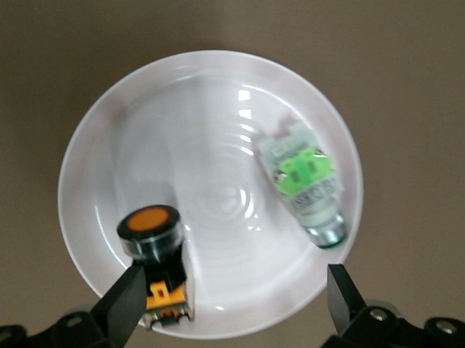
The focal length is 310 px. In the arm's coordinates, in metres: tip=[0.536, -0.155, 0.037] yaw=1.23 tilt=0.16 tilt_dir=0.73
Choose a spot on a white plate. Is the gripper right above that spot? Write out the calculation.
White plate: at (170, 137)
Going straight down, the gripper lands at: (229, 231)
Gap right in the image ~ -0.035 m
Gap up in the image ~ 0.067 m
Image right, in the arm's axes = (cos(yaw), sin(yaw)) = (cos(1.23), sin(1.23)) = (0.334, 0.942)
Image up, in the arm's axes = (-sin(yaw), cos(yaw)) = (-0.942, 0.334)
Move = gap right * image right + gap up * image up = -0.035 * (0.334, 0.942) + 0.067 * (-0.942, 0.334) = (-0.075, -0.011) m
Goal = tip + move = (0.536, -0.155) + (-0.075, -0.011) = (0.461, -0.166) m
Distance to move = sqrt((-0.075)**2 + (-0.011)**2) = 0.076 m
Lined up (within 0.02 m)? 0.076 >= 0.02, so no
